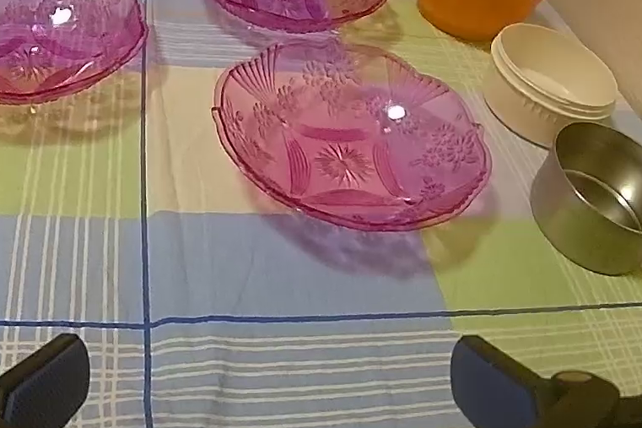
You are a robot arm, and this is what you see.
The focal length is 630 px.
Would a ruler show the pink dish at (351, 138) as wider than 10 centimetres?
=> Yes.
What distance is the white bowl at (547, 61) from the camera at?
=> About 52.0 centimetres.
Give me the direct distance from the white bowl at (547, 61) to the pink dish at (351, 138).
=> About 22.5 centimetres.
Give me the depth of the pink dish at (351, 138).
=> About 43.5 centimetres.
